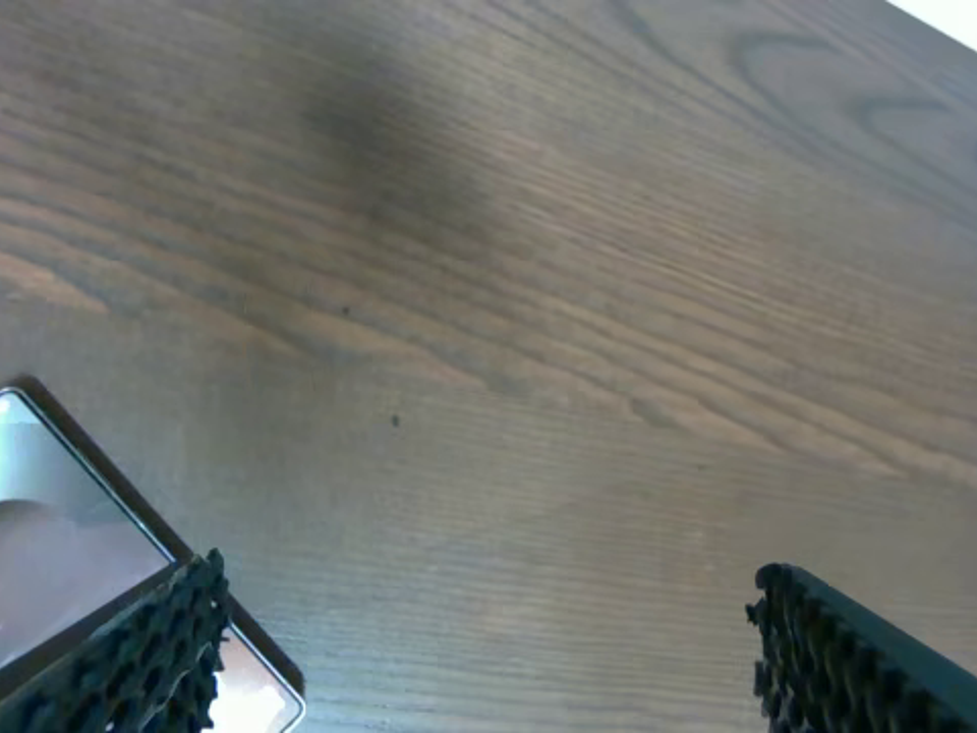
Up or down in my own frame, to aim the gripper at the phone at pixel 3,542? down
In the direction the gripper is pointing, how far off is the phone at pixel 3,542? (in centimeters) approx. 10.5 cm
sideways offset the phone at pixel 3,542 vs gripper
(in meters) 0.174 m to the left
